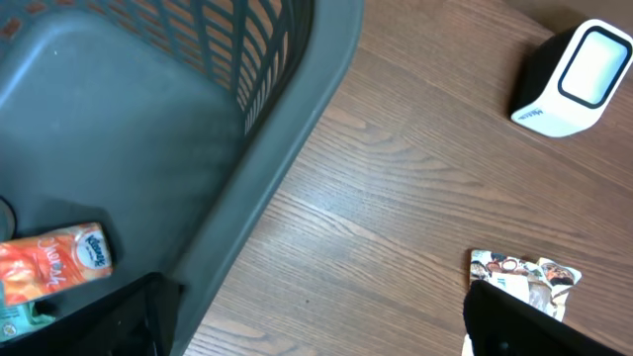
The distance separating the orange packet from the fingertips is 0.292 m.
